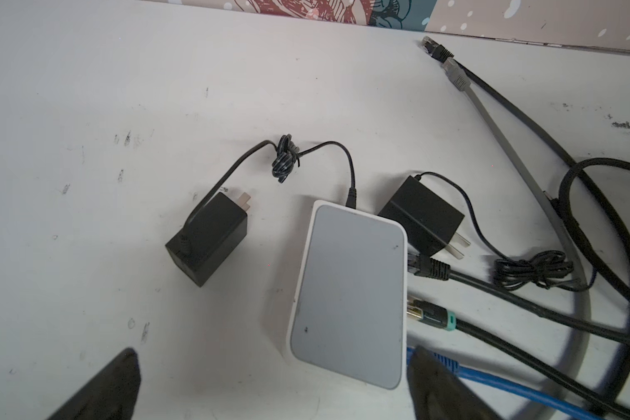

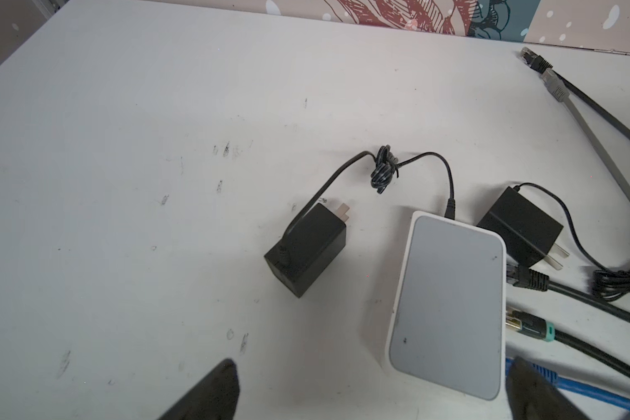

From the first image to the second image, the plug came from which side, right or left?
Left.
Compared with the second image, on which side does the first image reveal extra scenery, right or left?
Right.
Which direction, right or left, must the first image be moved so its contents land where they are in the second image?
Right.
